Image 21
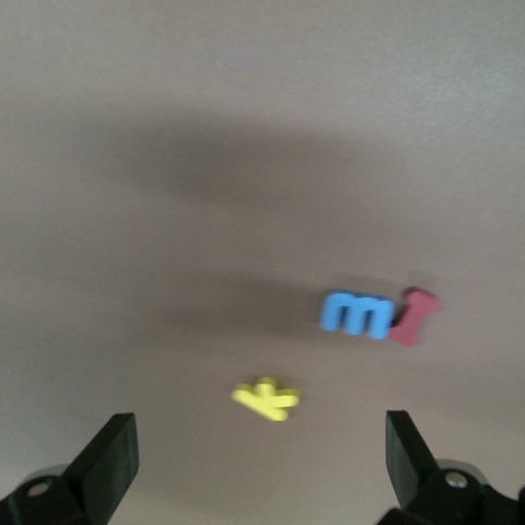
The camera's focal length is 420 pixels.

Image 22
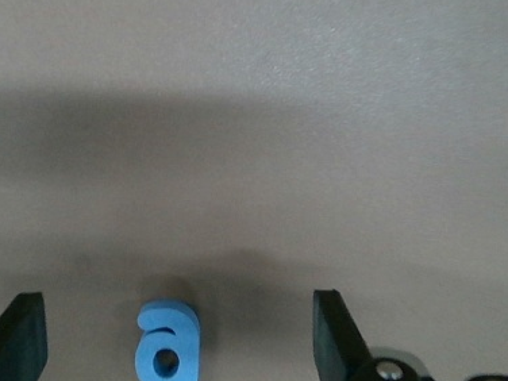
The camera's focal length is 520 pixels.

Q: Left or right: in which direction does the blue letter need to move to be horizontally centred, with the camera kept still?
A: Right.
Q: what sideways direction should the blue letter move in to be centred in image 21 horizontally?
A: Left.
